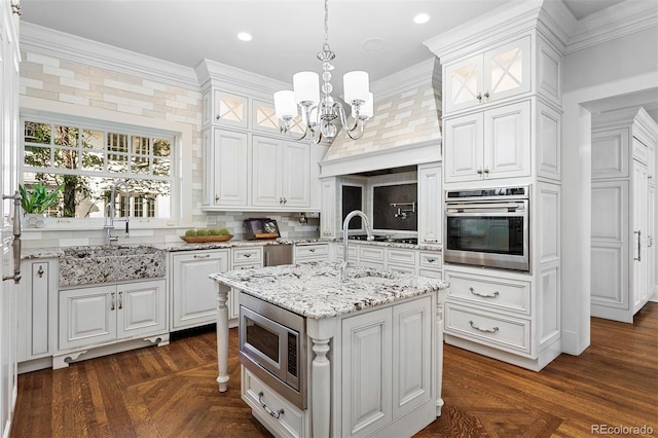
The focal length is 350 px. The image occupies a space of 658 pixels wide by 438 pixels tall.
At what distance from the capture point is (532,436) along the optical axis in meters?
2.00

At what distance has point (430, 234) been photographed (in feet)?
12.1

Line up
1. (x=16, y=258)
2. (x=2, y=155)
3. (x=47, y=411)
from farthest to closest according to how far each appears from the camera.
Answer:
(x=47, y=411), (x=16, y=258), (x=2, y=155)

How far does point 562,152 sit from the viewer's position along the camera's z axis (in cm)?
318

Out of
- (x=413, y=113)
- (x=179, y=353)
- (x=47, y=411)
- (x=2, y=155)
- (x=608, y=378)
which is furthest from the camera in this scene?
(x=413, y=113)

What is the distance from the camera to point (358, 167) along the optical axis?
176 inches

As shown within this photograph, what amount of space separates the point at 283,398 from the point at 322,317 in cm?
67

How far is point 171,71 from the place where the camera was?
4.04 metres

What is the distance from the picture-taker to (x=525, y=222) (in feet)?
9.28

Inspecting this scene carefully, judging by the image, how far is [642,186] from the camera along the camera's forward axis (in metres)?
4.59

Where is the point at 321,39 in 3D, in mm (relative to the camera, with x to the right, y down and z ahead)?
(-75, -1750, 3443)

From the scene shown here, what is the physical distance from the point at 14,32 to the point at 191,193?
2450 millimetres

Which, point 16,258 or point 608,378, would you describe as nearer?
point 16,258

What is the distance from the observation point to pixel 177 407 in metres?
2.30

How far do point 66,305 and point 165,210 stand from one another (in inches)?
60.3

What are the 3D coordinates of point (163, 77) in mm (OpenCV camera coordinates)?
(-1878, -1609, 4020)

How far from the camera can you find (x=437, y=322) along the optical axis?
2.09 metres

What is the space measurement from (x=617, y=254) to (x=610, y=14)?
8.97ft

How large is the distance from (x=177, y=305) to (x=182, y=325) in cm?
21

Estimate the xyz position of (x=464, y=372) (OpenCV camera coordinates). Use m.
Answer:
(1.08, 1.22, 2.81)

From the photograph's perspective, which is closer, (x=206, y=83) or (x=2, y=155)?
(x=2, y=155)

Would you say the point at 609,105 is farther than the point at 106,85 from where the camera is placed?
No

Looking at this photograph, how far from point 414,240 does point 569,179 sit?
1727 millimetres
